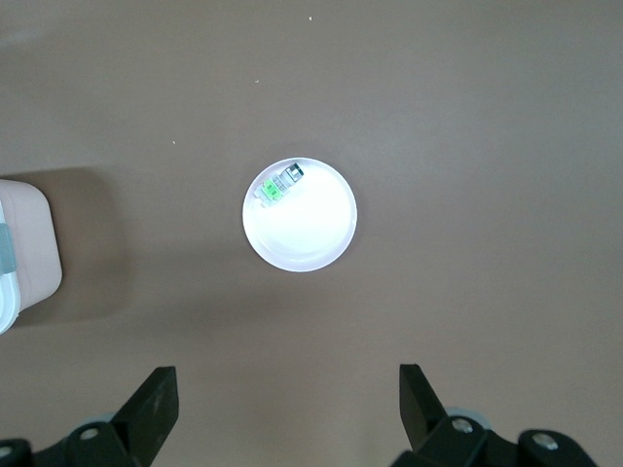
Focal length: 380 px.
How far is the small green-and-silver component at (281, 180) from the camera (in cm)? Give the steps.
Real span ≈ 7.9 cm
Opposite edges: (261, 199), (298, 166)
Span in pixels = √((298 - 261)² + (199 - 166)²) = 50 px
Distance from the camera = focal length · real span / span in pixels = 380 · 7.9 / 50 = 60.0 cm
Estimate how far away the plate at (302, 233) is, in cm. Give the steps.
Real span ≈ 18.5 cm
Opposite edges: (242, 215), (356, 215)
Span in pixels = 356 - 242 = 114 px
Distance from the camera = focal length · real span / span in pixels = 380 · 18.5 / 114 = 61.7 cm
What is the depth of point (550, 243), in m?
0.628
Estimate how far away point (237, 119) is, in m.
0.610
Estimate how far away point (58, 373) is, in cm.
65.9
